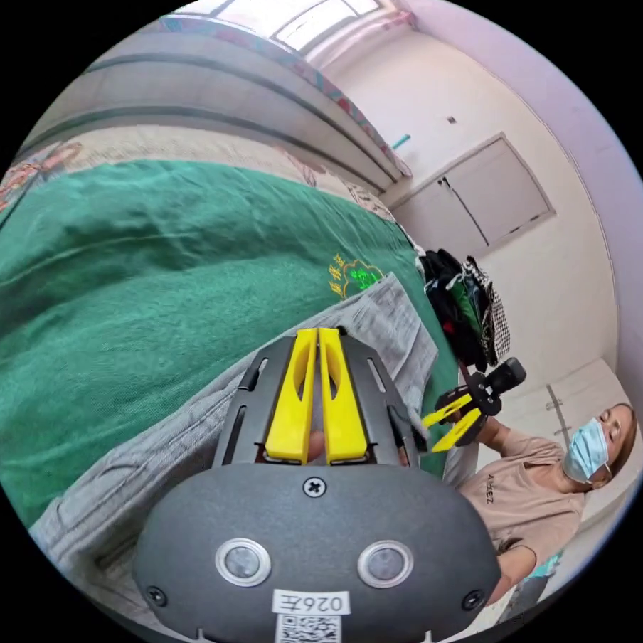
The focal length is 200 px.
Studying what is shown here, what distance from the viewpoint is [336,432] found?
0.214 feet

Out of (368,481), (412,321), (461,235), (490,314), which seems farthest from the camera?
(461,235)

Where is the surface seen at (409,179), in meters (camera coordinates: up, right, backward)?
(2.073, 1.260, -2.328)

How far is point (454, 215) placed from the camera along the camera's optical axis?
7.311 ft

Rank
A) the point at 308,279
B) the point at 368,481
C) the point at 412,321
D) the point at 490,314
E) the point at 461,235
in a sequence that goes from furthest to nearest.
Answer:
the point at 461,235 > the point at 490,314 > the point at 412,321 > the point at 308,279 > the point at 368,481

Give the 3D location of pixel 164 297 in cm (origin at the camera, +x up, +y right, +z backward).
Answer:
(3.0, -17.7, -18.4)

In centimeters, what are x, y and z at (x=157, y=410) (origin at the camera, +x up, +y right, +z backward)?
(-7.8, -15.1, -13.3)

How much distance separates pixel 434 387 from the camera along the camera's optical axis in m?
0.547

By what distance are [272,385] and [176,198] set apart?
0.311 meters

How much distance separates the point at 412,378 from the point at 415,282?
61.3cm

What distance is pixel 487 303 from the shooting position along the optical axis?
0.751 m

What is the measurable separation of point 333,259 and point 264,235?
0.174 meters

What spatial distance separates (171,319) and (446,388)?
2.625 feet

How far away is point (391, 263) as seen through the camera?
0.728 meters

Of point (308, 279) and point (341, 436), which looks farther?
point (308, 279)

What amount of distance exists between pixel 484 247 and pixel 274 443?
10.886ft

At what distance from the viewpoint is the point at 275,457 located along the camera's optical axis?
0.193 feet

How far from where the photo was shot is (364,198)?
3.242 ft

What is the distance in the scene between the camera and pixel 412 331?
0.466 m

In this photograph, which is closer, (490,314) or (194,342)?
(194,342)

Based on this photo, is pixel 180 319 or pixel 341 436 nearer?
pixel 341 436

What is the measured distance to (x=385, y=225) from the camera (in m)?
0.907

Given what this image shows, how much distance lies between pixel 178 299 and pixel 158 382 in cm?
9.6
